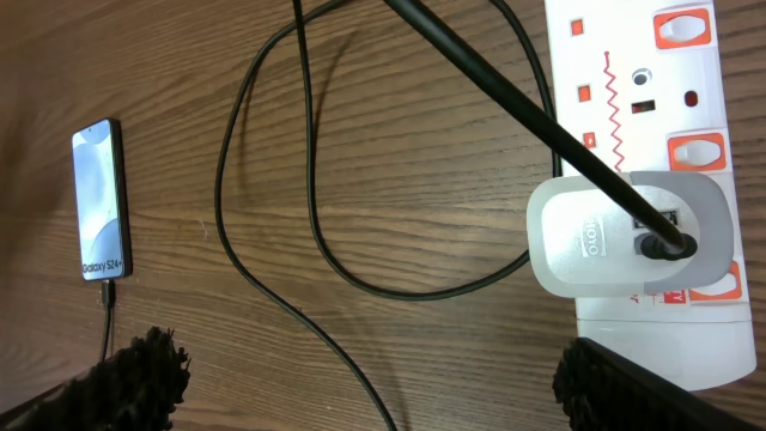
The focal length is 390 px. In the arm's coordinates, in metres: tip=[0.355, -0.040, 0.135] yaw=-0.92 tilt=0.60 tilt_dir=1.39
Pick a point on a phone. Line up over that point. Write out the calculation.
Phone: pixel (97, 143)
Spot straight below the gripper: (484, 275)
Offset right in the picture: about -0.382 m
Offset up in the picture: about 0.105 m
Picture right, in the arm's axes = (cos(yaw), sin(yaw)) = (cos(-0.92), sin(-0.92)) = (0.606, -0.796)
Picture up, in the arm's axes = (-sin(yaw), cos(yaw)) = (0.796, 0.606)
Move = offset right * picture right + offset up * picture up = -0.382 * (0.606, -0.796) + 0.105 * (0.796, 0.606) = (-0.148, 0.368) m
Target = tip + move = (0.355, -0.040) + (-0.148, 0.368) = (0.207, 0.328) m
Length of the move = sqrt((-0.148)^2 + 0.368^2) = 0.397 m
Lined up before the move (within 0.02 m)? 0.397 >= 0.02, so no
